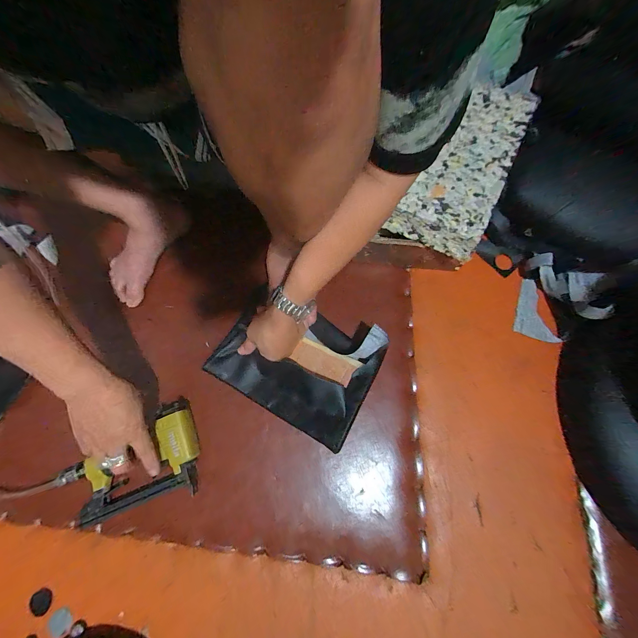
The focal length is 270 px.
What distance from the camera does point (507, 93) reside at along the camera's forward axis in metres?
0.53

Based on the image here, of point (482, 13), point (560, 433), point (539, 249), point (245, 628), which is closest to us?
point (482, 13)

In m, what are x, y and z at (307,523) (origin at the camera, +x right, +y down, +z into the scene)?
(-0.018, 0.324, 0.427)

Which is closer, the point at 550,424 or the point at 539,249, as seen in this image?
the point at 550,424

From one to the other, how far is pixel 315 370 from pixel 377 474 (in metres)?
0.20

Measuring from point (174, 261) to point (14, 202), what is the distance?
305mm

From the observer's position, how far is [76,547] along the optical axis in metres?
0.43

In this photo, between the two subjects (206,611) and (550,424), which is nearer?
(206,611)

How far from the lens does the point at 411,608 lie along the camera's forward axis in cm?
39.2

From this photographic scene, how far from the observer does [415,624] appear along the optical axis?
1.270 feet

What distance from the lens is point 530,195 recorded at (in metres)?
0.56

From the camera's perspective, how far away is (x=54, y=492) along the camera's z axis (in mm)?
447

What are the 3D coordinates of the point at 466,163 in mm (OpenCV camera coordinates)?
(260, -273, 475)

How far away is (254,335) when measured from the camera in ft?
1.42

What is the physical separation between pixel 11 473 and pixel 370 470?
0.59m

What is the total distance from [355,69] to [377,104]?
0.141 ft

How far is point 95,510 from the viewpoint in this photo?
0.42 meters

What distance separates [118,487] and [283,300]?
1.351 ft

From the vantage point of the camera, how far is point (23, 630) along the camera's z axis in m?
0.39

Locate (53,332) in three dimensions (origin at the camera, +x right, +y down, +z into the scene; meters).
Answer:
(-0.308, 0.015, 0.314)

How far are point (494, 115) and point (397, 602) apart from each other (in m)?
0.84

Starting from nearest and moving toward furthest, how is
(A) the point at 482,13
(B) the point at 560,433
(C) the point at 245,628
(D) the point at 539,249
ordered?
(A) the point at 482,13, (C) the point at 245,628, (B) the point at 560,433, (D) the point at 539,249

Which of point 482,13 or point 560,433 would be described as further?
point 560,433
